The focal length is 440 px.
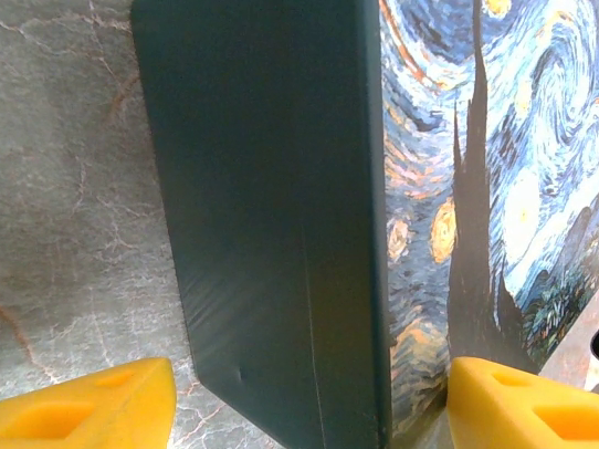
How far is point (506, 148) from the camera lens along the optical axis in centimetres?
9.4

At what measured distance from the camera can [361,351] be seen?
0.073 m

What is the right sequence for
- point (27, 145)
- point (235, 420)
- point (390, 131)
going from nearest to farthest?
point (390, 131) → point (27, 145) → point (235, 420)

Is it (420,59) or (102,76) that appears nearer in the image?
(420,59)

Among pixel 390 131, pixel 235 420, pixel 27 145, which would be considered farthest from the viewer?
pixel 235 420

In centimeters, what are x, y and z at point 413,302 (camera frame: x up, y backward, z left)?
(-1.4, -7.6, -2.0)

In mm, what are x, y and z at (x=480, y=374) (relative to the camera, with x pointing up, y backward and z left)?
(-28, -81, -34)

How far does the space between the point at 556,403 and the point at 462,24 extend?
0.213ft

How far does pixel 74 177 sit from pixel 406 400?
3.50 inches

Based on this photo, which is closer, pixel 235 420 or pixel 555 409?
pixel 555 409

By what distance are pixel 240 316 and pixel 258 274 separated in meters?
0.017

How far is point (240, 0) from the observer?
2.91 inches

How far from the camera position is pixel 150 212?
0.119 m

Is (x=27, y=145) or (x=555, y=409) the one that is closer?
(x=555, y=409)

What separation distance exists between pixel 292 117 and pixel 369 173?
0.017 m

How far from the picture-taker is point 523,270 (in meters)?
0.114

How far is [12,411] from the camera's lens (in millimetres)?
68

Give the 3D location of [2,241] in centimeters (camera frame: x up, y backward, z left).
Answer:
(-0.4, -9.6, 6.6)

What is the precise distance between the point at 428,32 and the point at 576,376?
24.26 inches

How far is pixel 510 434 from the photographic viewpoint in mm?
66

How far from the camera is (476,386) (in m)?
0.078

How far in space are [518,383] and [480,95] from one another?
0.054 metres

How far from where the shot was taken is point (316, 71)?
6.5 cm
